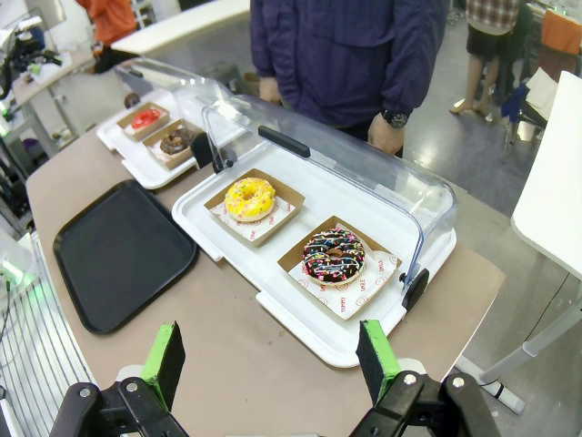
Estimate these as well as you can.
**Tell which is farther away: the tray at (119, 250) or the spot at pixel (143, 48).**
spot at pixel (143, 48)

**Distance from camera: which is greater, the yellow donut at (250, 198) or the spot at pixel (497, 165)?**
spot at pixel (497, 165)

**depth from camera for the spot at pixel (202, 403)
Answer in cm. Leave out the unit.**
39.8

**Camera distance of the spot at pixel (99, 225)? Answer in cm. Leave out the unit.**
64.7

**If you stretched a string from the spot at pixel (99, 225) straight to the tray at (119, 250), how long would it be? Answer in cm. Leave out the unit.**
11.3

